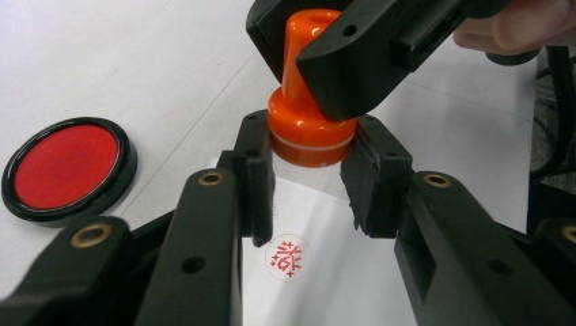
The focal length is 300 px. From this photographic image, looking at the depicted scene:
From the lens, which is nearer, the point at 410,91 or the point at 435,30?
the point at 435,30

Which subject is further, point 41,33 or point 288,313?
point 41,33

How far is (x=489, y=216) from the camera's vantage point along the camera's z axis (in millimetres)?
66

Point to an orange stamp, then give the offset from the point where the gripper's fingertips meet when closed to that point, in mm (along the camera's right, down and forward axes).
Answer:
[309,128], offset (1, -5, -23)

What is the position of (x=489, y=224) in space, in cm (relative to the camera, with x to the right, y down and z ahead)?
(4.4, 1.3, 6.4)

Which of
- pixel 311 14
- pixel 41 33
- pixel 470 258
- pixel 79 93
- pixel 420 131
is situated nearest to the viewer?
pixel 470 258

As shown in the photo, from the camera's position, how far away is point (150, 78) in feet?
0.723

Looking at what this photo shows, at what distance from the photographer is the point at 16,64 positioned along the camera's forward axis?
0.762ft

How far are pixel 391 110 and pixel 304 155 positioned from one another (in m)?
0.131

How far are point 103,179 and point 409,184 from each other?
156 millimetres

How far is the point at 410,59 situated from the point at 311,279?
0.113 m

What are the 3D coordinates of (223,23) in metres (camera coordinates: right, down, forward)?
(-0.056, -0.121, 0.254)

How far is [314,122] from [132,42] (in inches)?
8.97

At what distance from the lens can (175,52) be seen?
0.235 meters

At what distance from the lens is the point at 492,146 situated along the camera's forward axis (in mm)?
184

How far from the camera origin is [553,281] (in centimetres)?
6.1

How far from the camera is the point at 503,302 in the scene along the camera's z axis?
0.156 ft

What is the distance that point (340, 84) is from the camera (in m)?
0.067
